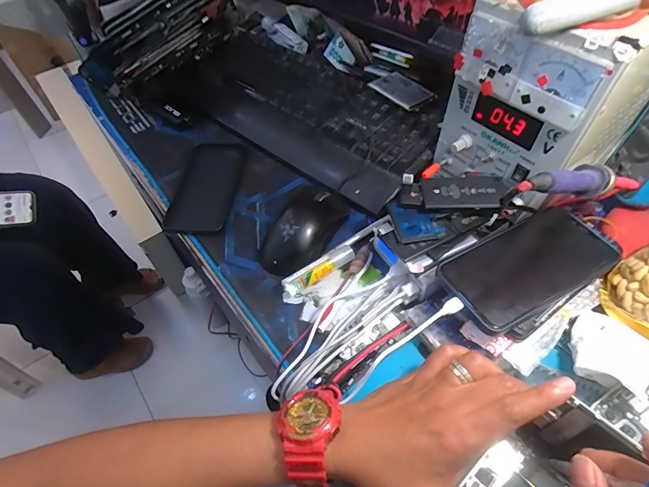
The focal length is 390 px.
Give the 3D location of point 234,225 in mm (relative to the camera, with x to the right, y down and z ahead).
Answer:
(-113, -22, 485)

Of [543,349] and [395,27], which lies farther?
[395,27]

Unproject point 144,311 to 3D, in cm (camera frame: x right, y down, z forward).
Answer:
(-66.3, 25.1, 141.5)

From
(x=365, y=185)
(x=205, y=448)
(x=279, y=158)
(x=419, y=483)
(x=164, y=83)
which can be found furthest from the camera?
(x=164, y=83)

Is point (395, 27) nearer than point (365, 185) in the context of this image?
No

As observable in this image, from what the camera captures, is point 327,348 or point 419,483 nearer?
point 419,483

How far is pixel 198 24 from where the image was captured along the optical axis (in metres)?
0.62

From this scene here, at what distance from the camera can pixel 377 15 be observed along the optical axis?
0.59m

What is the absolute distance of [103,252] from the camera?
1.22m

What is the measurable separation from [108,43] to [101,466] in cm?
57.6

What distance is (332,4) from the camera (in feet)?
2.10

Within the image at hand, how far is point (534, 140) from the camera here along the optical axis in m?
0.38

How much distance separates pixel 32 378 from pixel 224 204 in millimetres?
1182

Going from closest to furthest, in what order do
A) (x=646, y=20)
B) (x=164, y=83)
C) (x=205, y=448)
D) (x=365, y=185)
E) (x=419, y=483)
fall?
(x=419, y=483) → (x=205, y=448) → (x=646, y=20) → (x=365, y=185) → (x=164, y=83)

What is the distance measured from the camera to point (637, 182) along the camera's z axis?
411 millimetres

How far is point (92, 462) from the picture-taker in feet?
0.92

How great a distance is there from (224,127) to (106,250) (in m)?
0.84

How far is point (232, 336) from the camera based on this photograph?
49.45 inches

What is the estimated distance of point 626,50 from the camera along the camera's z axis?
0.968ft

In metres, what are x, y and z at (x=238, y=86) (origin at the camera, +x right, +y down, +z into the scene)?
(-0.140, -0.255, 0.642)

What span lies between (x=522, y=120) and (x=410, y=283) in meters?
0.19

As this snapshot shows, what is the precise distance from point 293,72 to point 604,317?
53.5 cm

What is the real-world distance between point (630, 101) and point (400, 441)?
42.6cm
